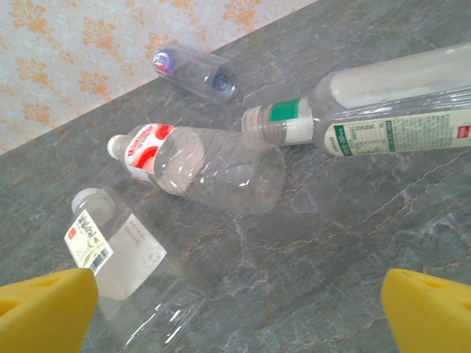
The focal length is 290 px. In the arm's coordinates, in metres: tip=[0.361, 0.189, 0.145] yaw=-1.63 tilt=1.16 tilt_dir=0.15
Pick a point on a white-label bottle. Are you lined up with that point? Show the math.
White-label bottle: pixel (408, 103)
Going straight down, the gripper lands at: (325, 336)
Gap right in the picture ≈ 0.090 m
Gap up in the picture ≈ 0.123 m
Picture right, in the arm's axes = (cos(yaw), sin(yaw)) = (cos(-1.63), sin(-1.63)) = (-0.059, -0.998)
Picture up, in the arm's axes = (-sin(yaw), cos(yaw)) = (0.998, -0.059)
Move = gap right * picture right + gap up * picture up = 0.090 * (-0.059, -0.998) + 0.123 * (0.998, -0.059) = (0.117, -0.097) m
Target = tip + move = (0.361, 0.189) + (0.117, -0.097) = (0.478, 0.092) m
Length of the move = sqrt(0.117^2 + (-0.097)^2) = 0.152 m
Lined up (within 0.02 m)? 0.152 >= 0.02, so no
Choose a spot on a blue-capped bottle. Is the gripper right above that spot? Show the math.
Blue-capped bottle: pixel (207, 73)
Going straight down, the gripper lands at: (325, 336)
Gap right in the picture ≈ -0.076 m
Gap up in the picture ≈ 0.271 m
Picture right, in the arm's axes = (cos(yaw), sin(yaw)) = (cos(-1.63), sin(-1.63)) = (-0.059, -0.998)
Picture up, in the arm's axes = (-sin(yaw), cos(yaw)) = (0.998, -0.059)
Move = gap right * picture right + gap up * picture up = -0.076 * (-0.059, -0.998) + 0.271 * (0.998, -0.059) = (0.275, 0.060) m
Target = tip + move = (0.361, 0.189) + (0.275, 0.060) = (0.636, 0.249) m
Length of the move = sqrt(0.275^2 + 0.060^2) = 0.281 m
Lined up (within 0.02 m)? 0.281 >= 0.02, so no
